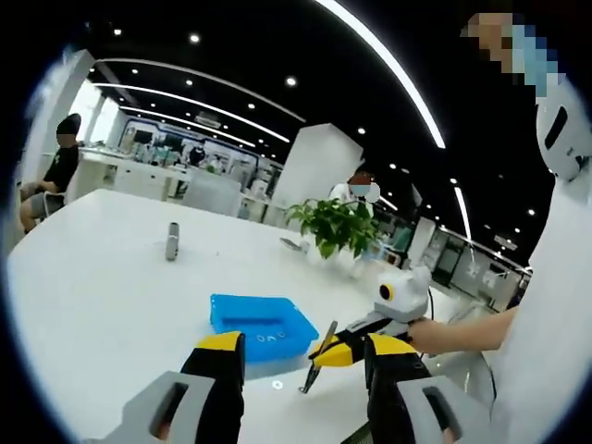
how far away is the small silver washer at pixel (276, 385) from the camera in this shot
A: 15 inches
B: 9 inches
B

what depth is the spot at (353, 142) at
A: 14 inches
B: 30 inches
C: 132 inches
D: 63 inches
C

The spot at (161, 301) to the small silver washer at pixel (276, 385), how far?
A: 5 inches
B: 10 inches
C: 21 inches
B

